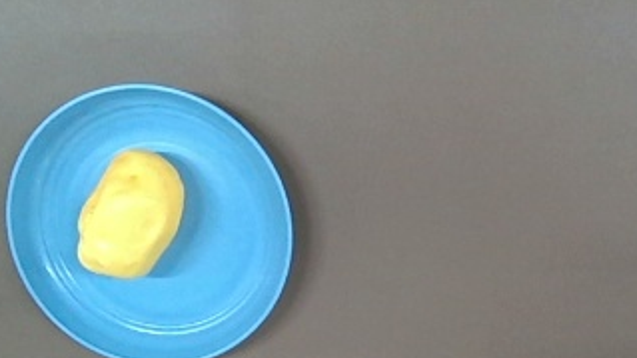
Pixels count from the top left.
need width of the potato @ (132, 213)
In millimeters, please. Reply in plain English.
The estimated width of the potato @ (132, 213) is 58 millimeters.

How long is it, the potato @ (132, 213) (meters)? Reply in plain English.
The maximum extent of the potato @ (132, 213) is roughly 0.087 meters.

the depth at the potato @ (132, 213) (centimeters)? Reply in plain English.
The distance between the lens and the potato @ (132, 213) is 49.8 centimeters.

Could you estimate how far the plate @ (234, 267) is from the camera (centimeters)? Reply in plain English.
The camera sees the plate @ (234, 267) at a depth of 55.0 centimeters.

